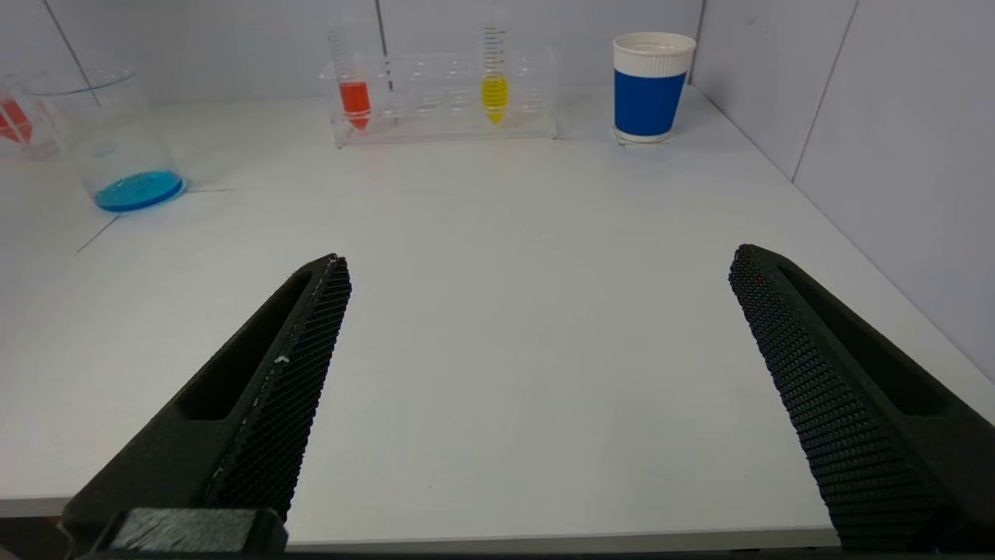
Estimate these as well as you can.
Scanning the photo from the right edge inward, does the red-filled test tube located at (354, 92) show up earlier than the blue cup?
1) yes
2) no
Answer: 2)
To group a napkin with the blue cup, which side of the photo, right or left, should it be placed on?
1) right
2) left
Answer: 1)
